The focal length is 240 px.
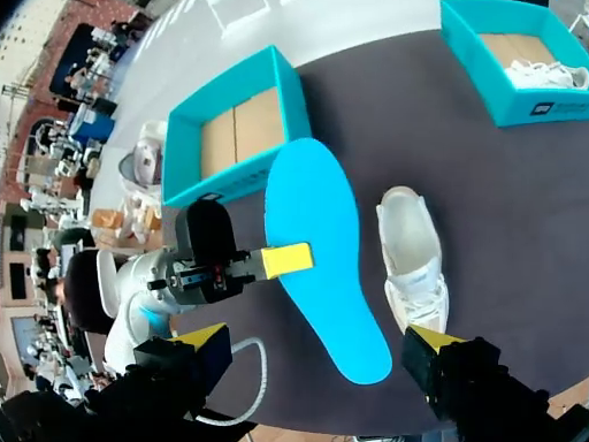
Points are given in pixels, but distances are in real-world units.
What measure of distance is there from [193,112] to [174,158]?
0.157m

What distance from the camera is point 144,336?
25.6cm

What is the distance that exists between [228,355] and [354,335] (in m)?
0.146

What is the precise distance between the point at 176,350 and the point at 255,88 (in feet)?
2.200

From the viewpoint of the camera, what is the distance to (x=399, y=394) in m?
0.378

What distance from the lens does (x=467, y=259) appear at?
1.185 feet

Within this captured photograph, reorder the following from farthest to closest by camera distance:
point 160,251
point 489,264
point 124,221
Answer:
1. point 124,221
2. point 489,264
3. point 160,251

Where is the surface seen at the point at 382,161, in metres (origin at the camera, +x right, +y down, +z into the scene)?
(0.175, -0.123, 0.458)

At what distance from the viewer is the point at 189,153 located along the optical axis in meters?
0.654

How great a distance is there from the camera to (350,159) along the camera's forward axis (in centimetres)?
48.9

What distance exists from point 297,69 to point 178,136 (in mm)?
383

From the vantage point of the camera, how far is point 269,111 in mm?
596

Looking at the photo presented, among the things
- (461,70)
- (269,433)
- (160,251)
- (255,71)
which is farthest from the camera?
(269,433)

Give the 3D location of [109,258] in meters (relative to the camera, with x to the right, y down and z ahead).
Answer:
(-1.175, 0.202, 1.191)

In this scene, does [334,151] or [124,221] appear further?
[124,221]

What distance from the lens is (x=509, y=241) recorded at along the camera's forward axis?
1.060 feet

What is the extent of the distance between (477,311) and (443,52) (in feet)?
1.974

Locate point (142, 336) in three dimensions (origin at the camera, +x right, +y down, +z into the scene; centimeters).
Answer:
(-21.1, 14.8, 25.2)

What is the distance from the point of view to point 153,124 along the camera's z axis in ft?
4.224

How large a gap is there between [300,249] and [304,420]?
55.3cm

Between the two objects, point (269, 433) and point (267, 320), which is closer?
point (267, 320)

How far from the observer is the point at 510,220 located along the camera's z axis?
12.83 inches

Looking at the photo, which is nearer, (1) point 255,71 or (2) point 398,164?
(2) point 398,164
